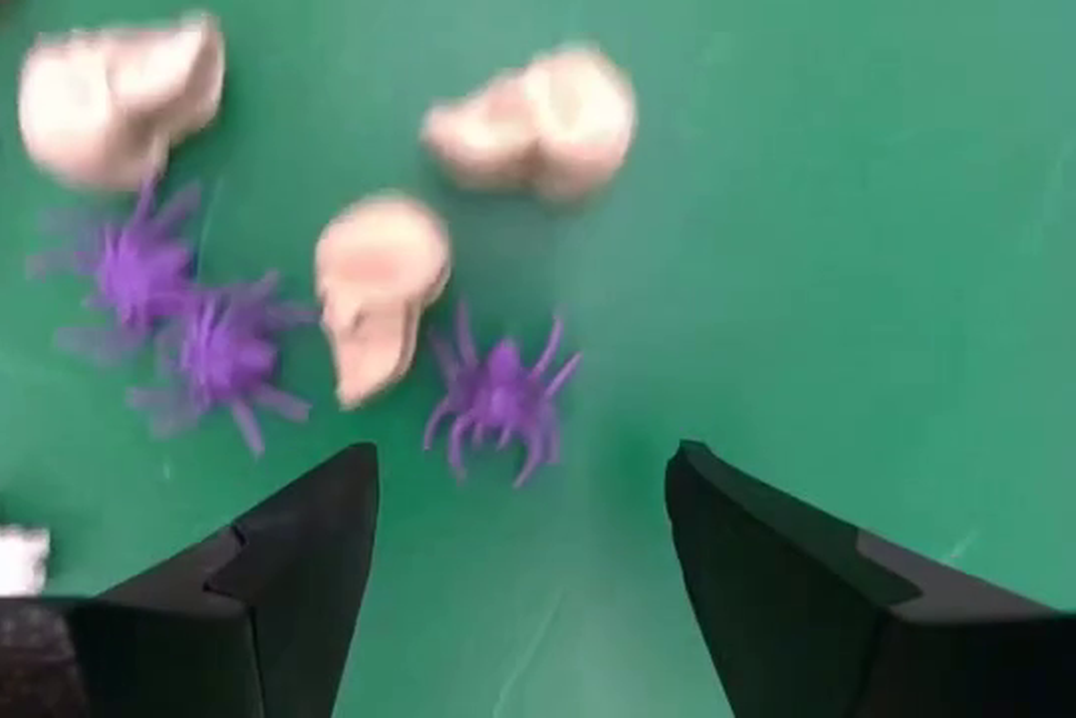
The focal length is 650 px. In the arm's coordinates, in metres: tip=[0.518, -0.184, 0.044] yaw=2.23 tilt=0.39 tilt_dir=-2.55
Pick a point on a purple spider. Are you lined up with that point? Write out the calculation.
Purple spider: pixel (503, 395)
Going straight down, the gripper lands at: (514, 458)
Error right in the image: about -0.002 m
Error up in the image: about 0.012 m
Image right, in the arm's axes = (cos(yaw), sin(yaw)) = (cos(2.23), sin(2.23)) = (-0.612, 0.790)
Image up, in the arm's axes = (-sin(yaw), cos(yaw)) = (-0.790, -0.612)
Move = error right * image right + error up * image up = -0.002 * (-0.612, 0.790) + 0.012 * (-0.790, -0.612) = (-0.008, -0.009) m
Target = tip + move = (0.518, -0.184) + (-0.008, -0.009) = (0.510, -0.193) m
Distance to move = sqrt((-0.008)^2 + (-0.009)^2) = 0.012 m
Lined up (within 0.02 m)? 0.012 < 0.02, so yes
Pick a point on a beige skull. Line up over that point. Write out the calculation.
Beige skull: pixel (379, 286)
Going straight down, the gripper lands at: (514, 458)
Error right in the image: about -0.025 m
Error up in the image: about 0.032 m
Image right, in the arm's axes = (cos(yaw), sin(yaw)) = (cos(2.23), sin(2.23)) = (-0.612, 0.790)
Image up, in the arm's axes = (-sin(yaw), cos(yaw)) = (-0.790, -0.612)
Move = error right * image right + error up * image up = -0.025 * (-0.612, 0.790) + 0.032 * (-0.790, -0.612) = (-0.010, -0.039) m
Target = tip + move = (0.518, -0.184) + (-0.010, -0.039) = (0.508, -0.223) m
Distance to move = sqrt((-0.010)^2 + (-0.039)^2) = 0.040 m
Lined up before the move (within 0.02 m)? 0.040 >= 0.02, so no
